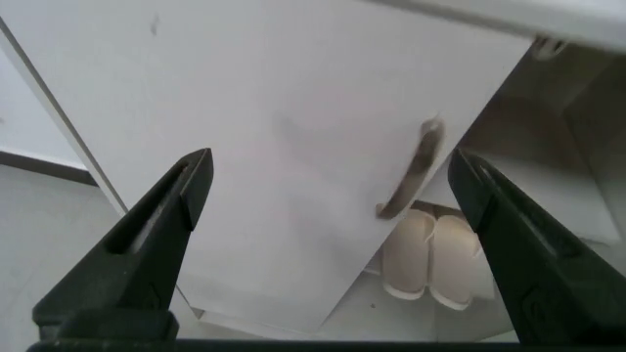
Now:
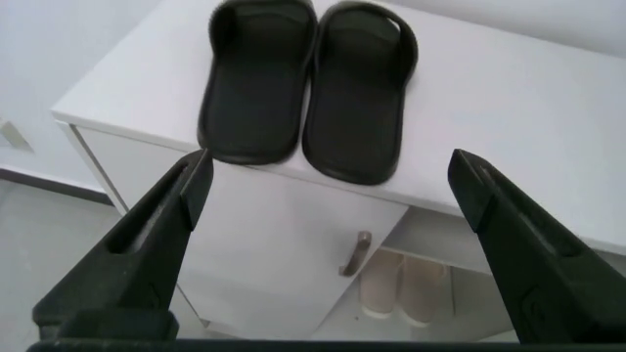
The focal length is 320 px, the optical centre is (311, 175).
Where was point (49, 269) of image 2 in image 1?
[23, 258]
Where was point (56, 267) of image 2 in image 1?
[31, 255]
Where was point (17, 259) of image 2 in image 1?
out of view
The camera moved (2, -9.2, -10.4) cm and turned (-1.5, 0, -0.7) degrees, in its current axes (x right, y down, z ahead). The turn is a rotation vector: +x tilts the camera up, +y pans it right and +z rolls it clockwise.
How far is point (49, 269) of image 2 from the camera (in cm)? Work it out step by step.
Same point in image 1: (23, 258)
Lens distortion: small
With the camera's turn undone = (23, 258) rotated by (1.5, 0, 0.7) degrees = (24, 246)
Parallax in x = 24 - 49 = -25 px
Pixels from centre = 24 - 311 = -287 px
Depth = (focal length × move right - pixels from centre × move ahead) / parallax = (320 × 2 - (-287) × (-10.4)) / (-25) = (640 - 2984.8) / (-25) = -2344.8 / (-25) = 93.8 cm
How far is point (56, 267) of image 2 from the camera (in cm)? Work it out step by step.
Same point in image 1: (31, 255)
Lens distortion: small
With the camera's turn undone = (31, 255) rotated by (1.5, 0, 0.7) degrees = (32, 243)
Parallax in x = 32 - 56 = -24 px
Pixels from centre = 32 - 311 = -279 px
Depth = (focal length × move right - pixels from centre × move ahead) / parallax = (320 × 2 - (-279) × (-10.4)) / (-24) = (640 - 2901.6) / (-24) = -2261.6 / (-24) = 94.2 cm
